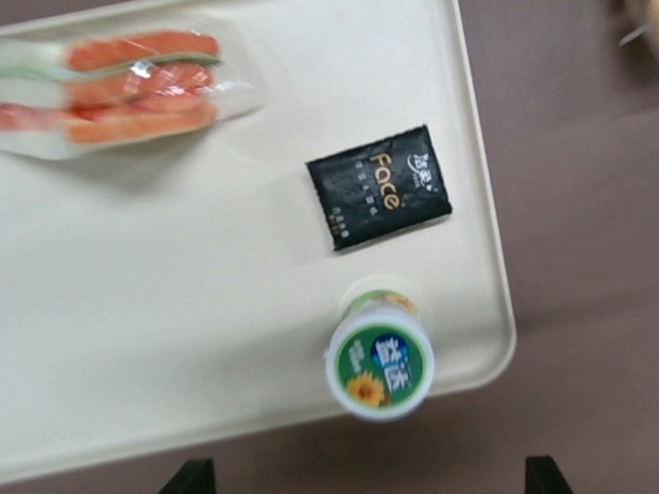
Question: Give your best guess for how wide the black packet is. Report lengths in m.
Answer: From the image, the width of the black packet is estimated at 0.069 m.

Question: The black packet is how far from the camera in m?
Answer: The black packet appears at a camera distance of 0.302 m.

